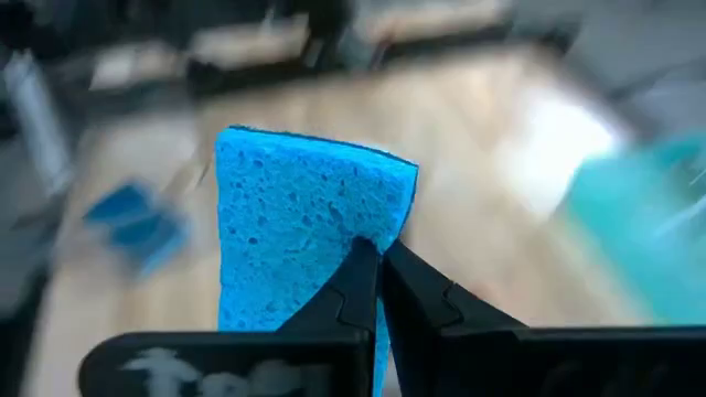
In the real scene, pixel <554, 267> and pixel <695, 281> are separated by 10.1 cm, point to point.
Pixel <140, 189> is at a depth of 37.6 cm.
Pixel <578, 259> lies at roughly 35.5 cm from the camera.
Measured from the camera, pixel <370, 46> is 54.1 cm away.
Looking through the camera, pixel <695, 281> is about 28.4 cm away.
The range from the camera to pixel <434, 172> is 42.1 cm.
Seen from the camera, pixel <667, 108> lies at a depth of 48.8 cm.
